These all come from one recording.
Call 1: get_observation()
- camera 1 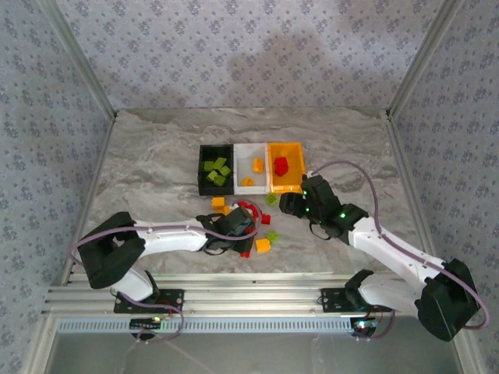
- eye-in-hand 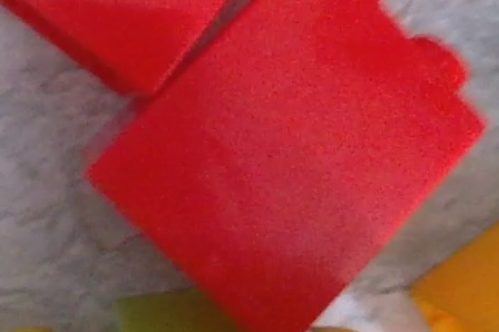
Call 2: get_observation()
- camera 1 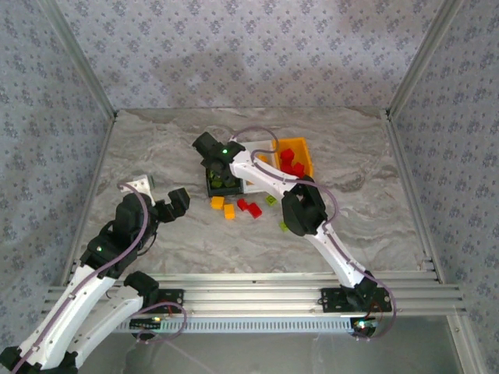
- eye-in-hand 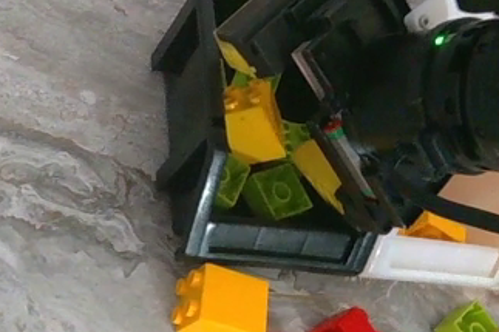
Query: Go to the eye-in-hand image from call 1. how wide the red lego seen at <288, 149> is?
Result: approx. 38 mm
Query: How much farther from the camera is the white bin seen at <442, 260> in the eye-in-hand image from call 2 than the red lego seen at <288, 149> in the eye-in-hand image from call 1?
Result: 300 mm
